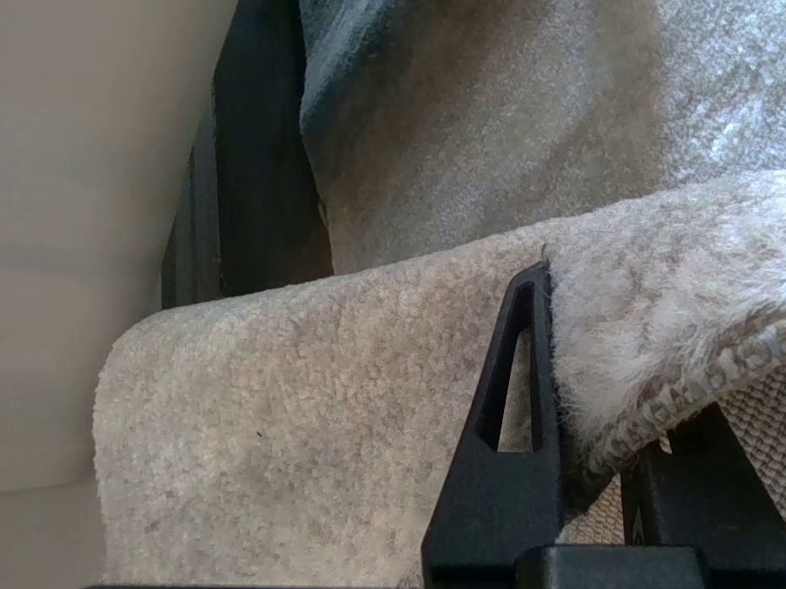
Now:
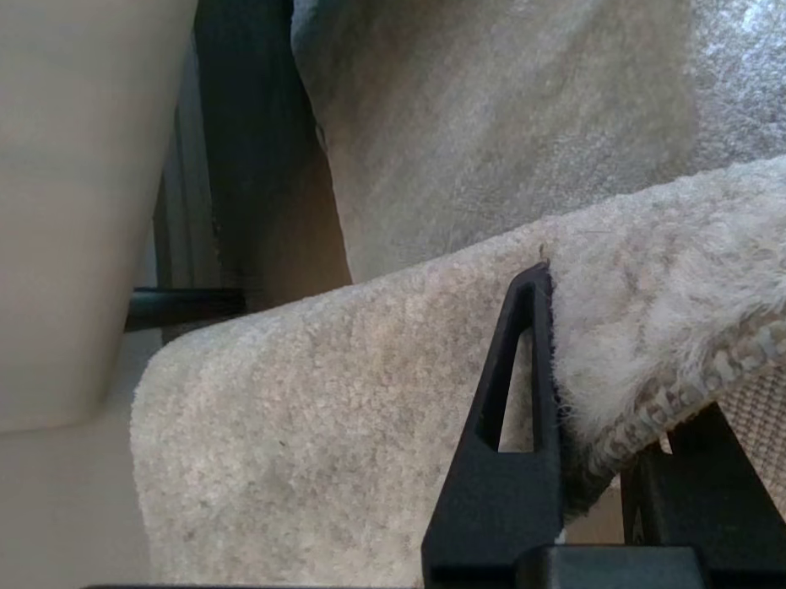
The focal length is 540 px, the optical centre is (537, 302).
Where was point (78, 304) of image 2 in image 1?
[76, 379]
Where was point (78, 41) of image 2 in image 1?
[86, 159]
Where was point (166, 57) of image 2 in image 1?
[169, 166]
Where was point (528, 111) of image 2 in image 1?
[514, 212]
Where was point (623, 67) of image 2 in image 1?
[601, 181]
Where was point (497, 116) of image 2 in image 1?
[485, 213]
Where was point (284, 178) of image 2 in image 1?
[288, 246]
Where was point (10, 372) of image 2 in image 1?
[4, 443]
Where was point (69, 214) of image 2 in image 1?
[70, 302]
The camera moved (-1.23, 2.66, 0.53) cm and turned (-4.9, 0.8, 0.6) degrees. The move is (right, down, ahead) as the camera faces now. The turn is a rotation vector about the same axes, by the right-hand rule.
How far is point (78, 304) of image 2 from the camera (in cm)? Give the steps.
In image 1: (76, 379)
Lens distortion: too large to triangulate
Depth: about 39.6 cm
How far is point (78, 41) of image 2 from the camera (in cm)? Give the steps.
In image 1: (86, 159)
Lens distortion: too large to triangulate
Depth: about 21.3 cm
